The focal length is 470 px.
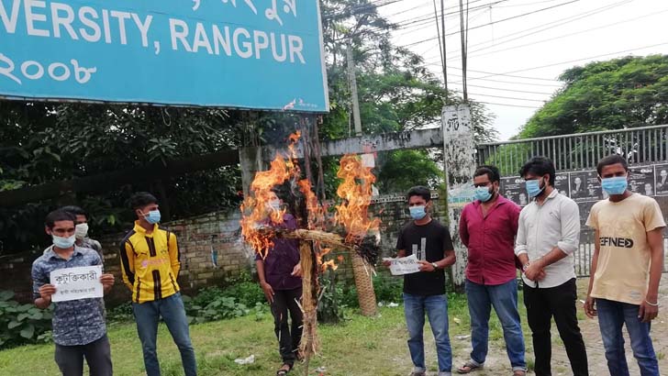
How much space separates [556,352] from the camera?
5035 millimetres

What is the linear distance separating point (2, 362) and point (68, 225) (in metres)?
4.02

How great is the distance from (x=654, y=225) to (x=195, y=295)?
307 inches

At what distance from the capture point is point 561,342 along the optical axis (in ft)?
17.4

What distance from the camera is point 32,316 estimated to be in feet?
25.0

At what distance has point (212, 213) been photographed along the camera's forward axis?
930 centimetres

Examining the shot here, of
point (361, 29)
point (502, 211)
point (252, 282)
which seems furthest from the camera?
point (361, 29)

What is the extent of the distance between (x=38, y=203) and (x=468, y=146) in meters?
8.24

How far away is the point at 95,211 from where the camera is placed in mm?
9281

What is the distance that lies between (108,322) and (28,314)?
1229 millimetres

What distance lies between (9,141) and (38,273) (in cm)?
684

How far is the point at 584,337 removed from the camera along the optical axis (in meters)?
5.58

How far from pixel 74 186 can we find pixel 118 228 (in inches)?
51.8

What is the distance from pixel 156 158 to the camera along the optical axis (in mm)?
9234

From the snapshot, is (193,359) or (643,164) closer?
(193,359)

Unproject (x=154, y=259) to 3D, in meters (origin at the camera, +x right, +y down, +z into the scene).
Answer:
(-1.67, 0.66, 4.34)

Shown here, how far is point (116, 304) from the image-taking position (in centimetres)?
893

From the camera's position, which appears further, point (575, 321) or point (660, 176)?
point (660, 176)

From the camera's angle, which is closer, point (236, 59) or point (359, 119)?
point (236, 59)

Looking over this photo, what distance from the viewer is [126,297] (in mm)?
9023

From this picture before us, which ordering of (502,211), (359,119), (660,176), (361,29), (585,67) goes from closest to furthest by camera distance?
(502,211)
(660,176)
(359,119)
(361,29)
(585,67)

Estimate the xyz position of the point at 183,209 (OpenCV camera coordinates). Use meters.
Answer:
(-3.53, 0.50, 10.92)

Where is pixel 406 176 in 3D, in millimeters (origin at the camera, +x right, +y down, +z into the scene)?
(2935, -467, 19016)
